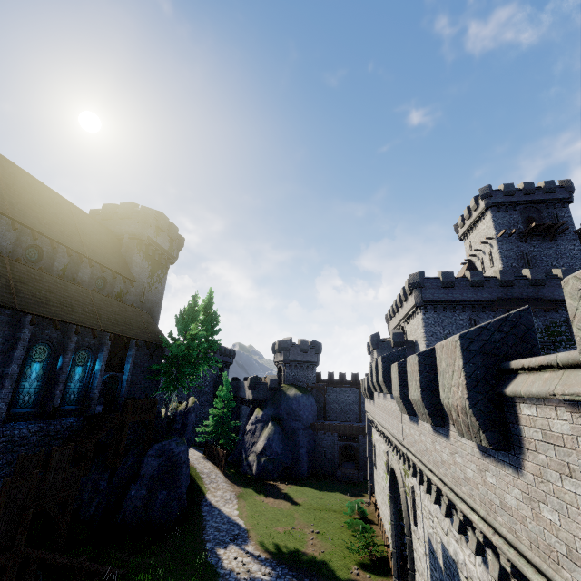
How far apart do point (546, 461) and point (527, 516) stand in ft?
3.50

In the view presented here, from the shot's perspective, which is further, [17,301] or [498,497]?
[17,301]

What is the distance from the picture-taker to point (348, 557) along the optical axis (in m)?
19.0

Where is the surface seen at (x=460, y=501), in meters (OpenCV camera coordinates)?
(3.90, 4.84, 6.66)

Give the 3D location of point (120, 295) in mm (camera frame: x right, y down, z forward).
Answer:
(-16196, 475, 27641)

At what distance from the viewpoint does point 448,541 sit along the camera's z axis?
335 inches

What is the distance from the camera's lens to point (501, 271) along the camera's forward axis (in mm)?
32188

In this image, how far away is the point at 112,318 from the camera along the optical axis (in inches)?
920

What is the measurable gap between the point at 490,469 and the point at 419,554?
33.2 ft

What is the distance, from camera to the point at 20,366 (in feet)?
52.3

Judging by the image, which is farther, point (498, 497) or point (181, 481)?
point (181, 481)

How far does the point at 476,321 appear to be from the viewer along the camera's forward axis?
31.8 metres

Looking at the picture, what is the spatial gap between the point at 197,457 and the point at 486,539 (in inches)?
1428

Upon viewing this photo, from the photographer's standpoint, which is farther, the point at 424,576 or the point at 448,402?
the point at 424,576

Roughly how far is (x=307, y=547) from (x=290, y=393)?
71.1 ft

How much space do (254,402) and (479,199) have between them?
45189 mm

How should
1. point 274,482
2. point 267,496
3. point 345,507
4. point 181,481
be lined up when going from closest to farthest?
point 181,481 → point 345,507 → point 267,496 → point 274,482

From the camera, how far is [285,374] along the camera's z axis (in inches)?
1759

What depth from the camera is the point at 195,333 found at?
94.5 ft

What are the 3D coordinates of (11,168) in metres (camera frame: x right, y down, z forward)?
(-20.30, -8.88, 21.12)

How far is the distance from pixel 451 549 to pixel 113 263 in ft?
98.3

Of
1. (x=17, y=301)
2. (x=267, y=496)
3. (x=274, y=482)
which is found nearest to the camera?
(x=17, y=301)

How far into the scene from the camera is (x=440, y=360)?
595 cm
